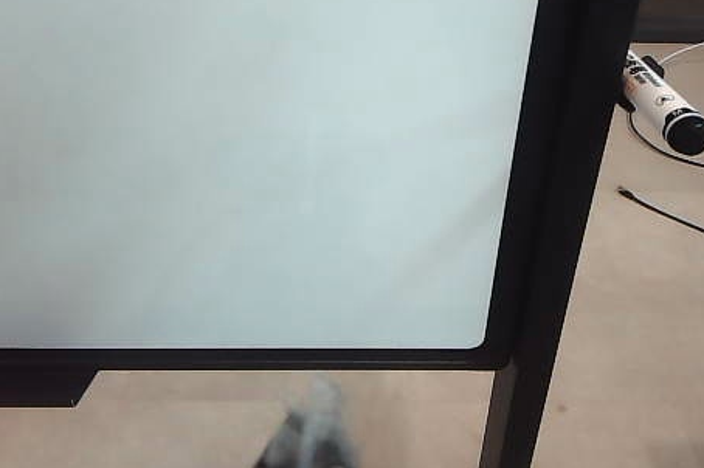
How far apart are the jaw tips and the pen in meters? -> Approx. 0.211 meters.
